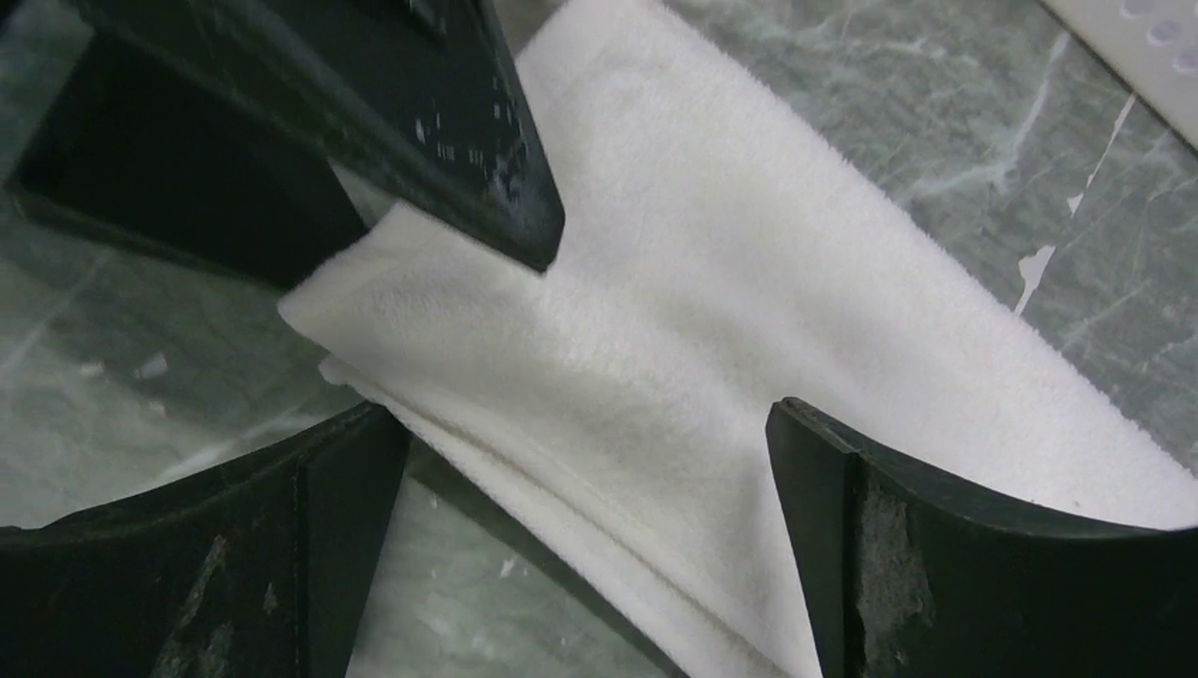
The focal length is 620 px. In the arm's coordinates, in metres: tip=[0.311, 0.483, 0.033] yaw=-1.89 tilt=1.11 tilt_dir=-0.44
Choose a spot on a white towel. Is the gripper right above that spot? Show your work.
White towel: at (746, 286)
Spot straight below the gripper: (575, 418)
Error right in the image ≈ 0.053 m
Error up in the image ≈ 0.042 m
Image right, in the arm's axes = (cos(yaw), sin(yaw)) = (cos(-1.89), sin(-1.89)) = (-0.314, -0.949)
Image up, in the arm's axes = (-sin(yaw), cos(yaw)) = (0.949, -0.314)
Move = error right × image right + error up × image up = 0.053 × (-0.314, -0.949) + 0.042 × (0.949, -0.314) = (0.023, -0.063) m
Goal = tip + move = (0.311, 0.483) + (0.023, -0.063) = (0.334, 0.420) m
Distance to move = √(0.023² + (-0.063)²) = 0.067 m
Lined up (within 0.02 m)? 0.067 ≥ 0.02, so no
